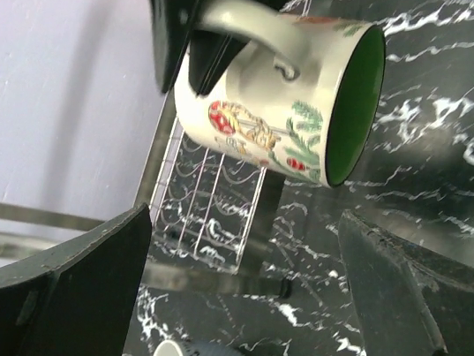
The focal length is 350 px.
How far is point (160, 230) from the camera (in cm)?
59.9
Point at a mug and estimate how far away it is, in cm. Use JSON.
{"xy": [291, 108], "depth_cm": 18.6}
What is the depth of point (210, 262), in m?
0.483
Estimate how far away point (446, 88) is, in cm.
30.4
